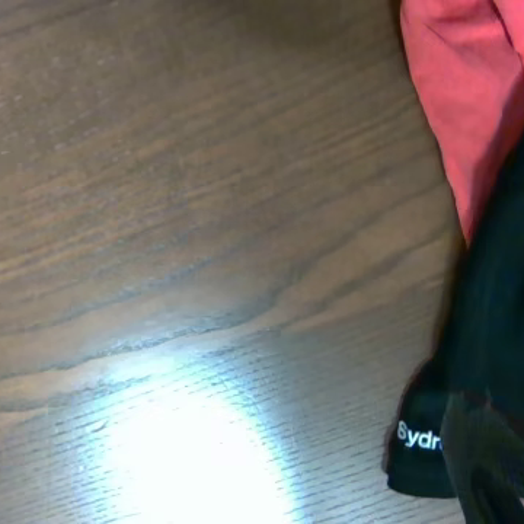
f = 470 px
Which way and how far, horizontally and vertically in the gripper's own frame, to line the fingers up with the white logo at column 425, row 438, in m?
Aligning the claw with the white logo at column 425, row 438 in the end effector's frame takes 0.116 m to the right and 0.120 m down.

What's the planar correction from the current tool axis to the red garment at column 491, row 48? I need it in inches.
The sideways and vertical offset from the gripper's axis to the red garment at column 491, row 48 is 5.3 in to the right and 2.8 in up.

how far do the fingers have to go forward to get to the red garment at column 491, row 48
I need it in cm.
About 17.3 cm along the axis.

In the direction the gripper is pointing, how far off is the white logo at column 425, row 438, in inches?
Approximately 4.6 in.

